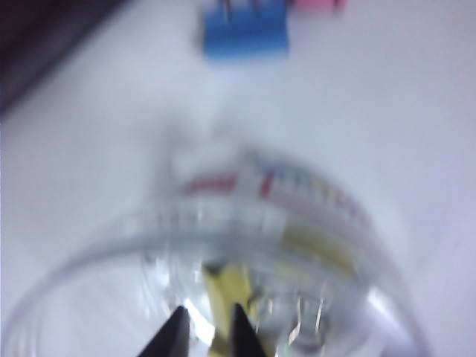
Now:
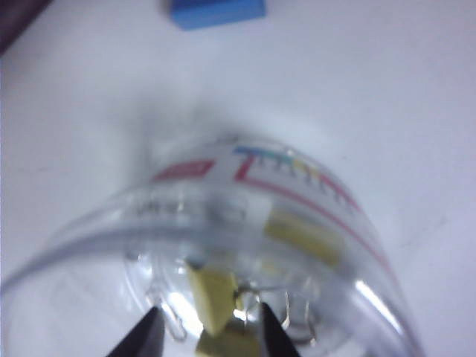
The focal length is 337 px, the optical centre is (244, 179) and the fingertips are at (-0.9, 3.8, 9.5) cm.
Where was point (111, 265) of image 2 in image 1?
[131, 271]
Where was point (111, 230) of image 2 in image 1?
[136, 237]
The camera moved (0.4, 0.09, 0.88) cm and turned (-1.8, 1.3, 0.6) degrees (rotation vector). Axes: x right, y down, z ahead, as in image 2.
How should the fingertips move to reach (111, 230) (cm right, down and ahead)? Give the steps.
In image 1: (136, 237)
Lens distortion: small
With the camera's turn undone = (136, 237) rotated by (1.8, -1.3, -0.6) degrees = (129, 228)
Disparity in x = 129 - 111 = 18 px
Pixels from centre = 129 - 244 = -115 px
Depth = (focal length × move right - pixels from centre × move ahead) / disparity = (337 × 0.4 - (-115) × 0.88) / 18 = (134.8 - (-101.2)) / 18 = 236 / 18 = 13.1 cm
Right of the camera = (x - centre x) × depth / focal length = (111 - 244) × 13.1 / 337 = -5.2 cm
Down from the camera = (y - centre y) × depth / focal length = (230 - 179) × 13.1 / 337 = 2.0 cm
Offset = (right, down, depth) - fingertips = (-5.2, 2.0, 13.1) - (-0.9, 3.8, 9.5) = (-4.3, -1.8, 3.6) cm
Between the fingers? no
